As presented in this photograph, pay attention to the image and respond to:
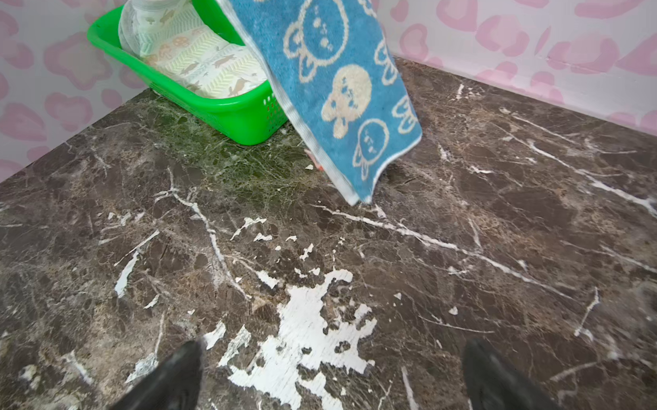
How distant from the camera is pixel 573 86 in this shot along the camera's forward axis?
39.4cm

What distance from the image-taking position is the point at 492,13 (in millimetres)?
394

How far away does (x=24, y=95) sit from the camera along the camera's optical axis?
1.382 ft

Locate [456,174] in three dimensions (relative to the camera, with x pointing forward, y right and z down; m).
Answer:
(0.337, 0.163, -0.036)

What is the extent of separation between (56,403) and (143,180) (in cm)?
23.8

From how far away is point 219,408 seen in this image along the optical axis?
0.229 meters

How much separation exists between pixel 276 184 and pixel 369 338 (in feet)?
0.672

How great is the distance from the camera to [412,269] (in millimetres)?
278

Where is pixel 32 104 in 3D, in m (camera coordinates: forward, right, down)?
(0.434, -0.477, -0.152)

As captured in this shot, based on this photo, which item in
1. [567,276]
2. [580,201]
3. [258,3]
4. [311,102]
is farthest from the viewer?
[580,201]

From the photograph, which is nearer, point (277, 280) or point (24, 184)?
point (277, 280)

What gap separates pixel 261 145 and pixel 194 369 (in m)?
0.333

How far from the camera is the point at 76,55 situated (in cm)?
44.9

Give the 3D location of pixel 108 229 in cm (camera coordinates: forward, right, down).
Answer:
(33.4, -27.3, 2.8)

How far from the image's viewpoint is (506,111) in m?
0.390

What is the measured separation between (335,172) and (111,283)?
274 millimetres

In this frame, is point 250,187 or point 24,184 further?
point 24,184

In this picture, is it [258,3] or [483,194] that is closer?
[258,3]

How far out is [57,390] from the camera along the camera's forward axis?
24.6cm

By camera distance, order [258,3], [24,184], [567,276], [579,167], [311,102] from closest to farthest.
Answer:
[258,3]
[311,102]
[567,276]
[579,167]
[24,184]

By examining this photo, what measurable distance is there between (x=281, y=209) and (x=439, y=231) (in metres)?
0.187

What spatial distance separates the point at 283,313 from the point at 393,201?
173mm

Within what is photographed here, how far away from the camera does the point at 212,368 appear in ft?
0.804
